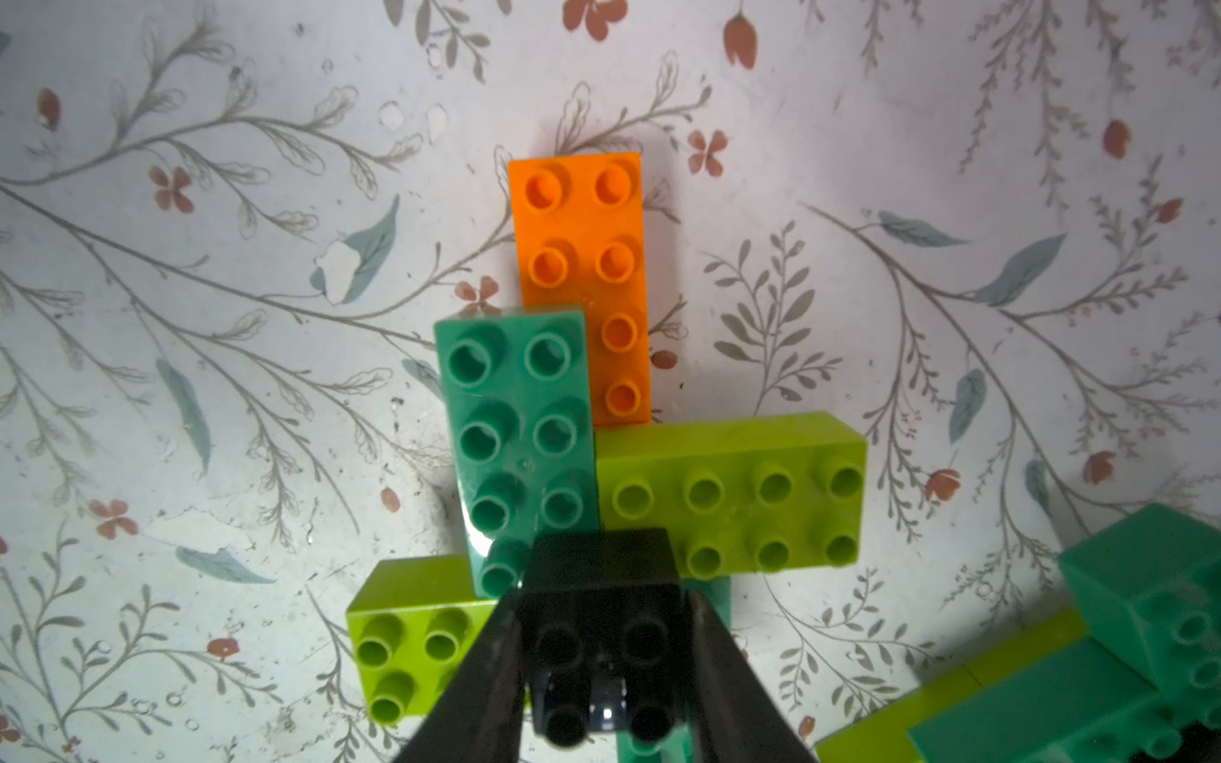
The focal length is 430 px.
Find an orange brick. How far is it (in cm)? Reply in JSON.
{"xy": [579, 205], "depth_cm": 10.1}
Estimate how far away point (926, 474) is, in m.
0.145
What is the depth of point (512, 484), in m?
0.096
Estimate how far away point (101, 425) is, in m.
0.133
